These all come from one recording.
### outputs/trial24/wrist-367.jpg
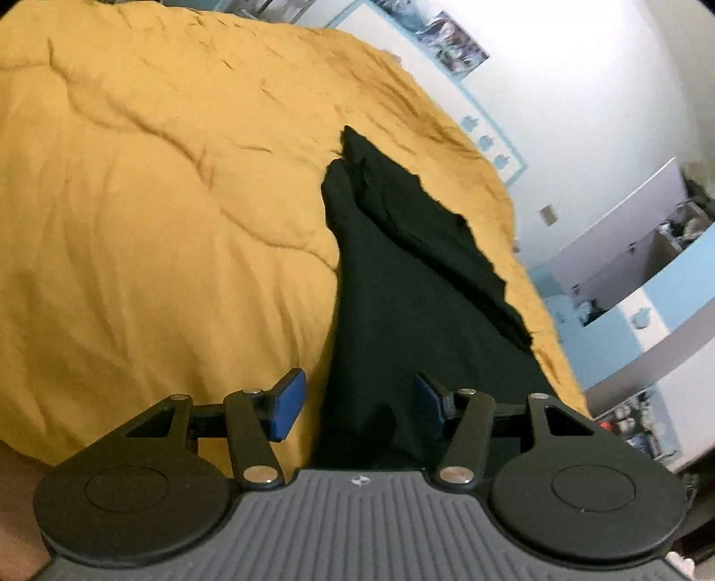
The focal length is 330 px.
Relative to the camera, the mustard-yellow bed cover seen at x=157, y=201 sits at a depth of 0.11 metres.
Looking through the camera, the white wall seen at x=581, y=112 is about 1.61 metres away.
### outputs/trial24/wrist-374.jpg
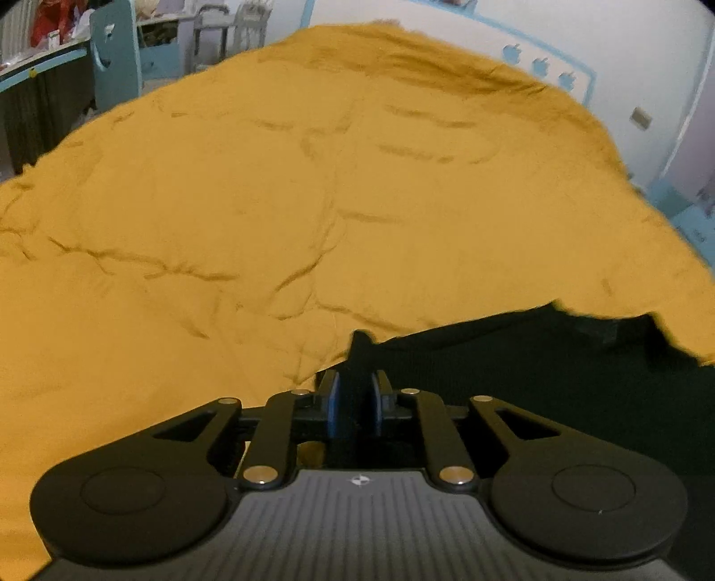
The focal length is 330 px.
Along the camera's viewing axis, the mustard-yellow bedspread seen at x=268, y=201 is 0.26 metres out.
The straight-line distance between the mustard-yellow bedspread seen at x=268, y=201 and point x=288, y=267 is 0.08 metres.
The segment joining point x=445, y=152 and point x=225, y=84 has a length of 0.44 metres.
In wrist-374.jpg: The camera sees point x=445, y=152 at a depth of 0.45 metres.
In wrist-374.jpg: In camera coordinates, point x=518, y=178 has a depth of 0.44 metres.
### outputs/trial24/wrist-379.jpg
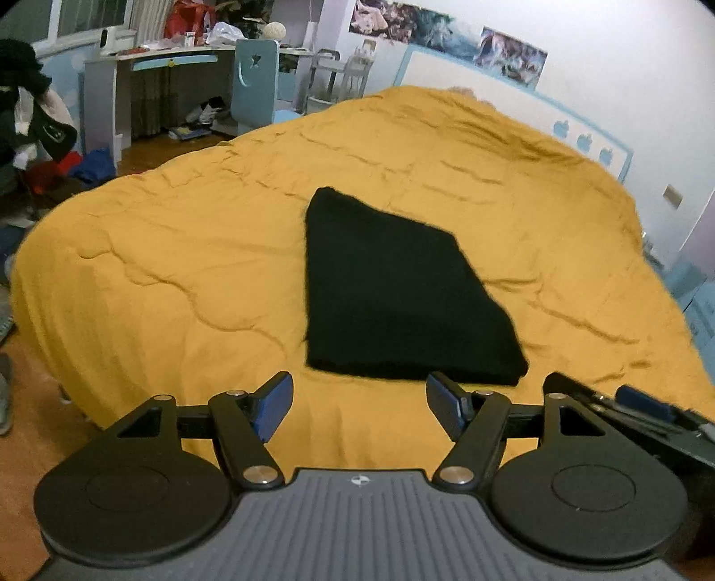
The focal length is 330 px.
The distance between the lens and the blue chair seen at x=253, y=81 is 0.98 metres.
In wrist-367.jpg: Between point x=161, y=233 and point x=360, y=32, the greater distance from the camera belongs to point x=360, y=32.
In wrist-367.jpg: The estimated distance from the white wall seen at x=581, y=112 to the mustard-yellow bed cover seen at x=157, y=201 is 2.49 metres.
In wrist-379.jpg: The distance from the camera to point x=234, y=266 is 0.34 metres.
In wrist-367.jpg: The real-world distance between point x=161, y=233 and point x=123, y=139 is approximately 0.05 metres.
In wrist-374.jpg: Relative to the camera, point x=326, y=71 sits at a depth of 0.82 metres.
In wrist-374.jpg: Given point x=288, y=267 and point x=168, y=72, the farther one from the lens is point x=168, y=72.
